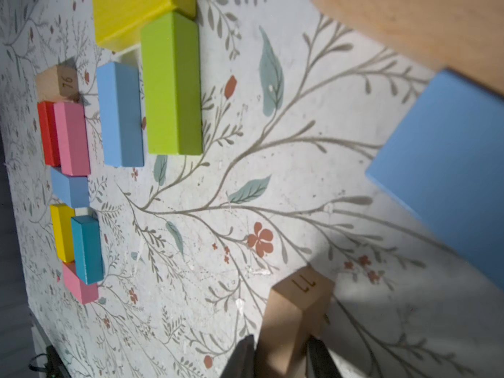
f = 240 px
Assuming the gripper stays put, which way should the green block at (169,35) be moved to align with it? Answer left or right. Answer in JSON. -> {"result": "right"}
Along the horizontal axis, is the end effector left of the yellow rectangular wooden block at (63,213)? Answer in JSON. -> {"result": false}
Is the pink block at (70,121) more than 10 cm distant from the gripper fingertips along a straight line? Answer in JSON. -> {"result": true}
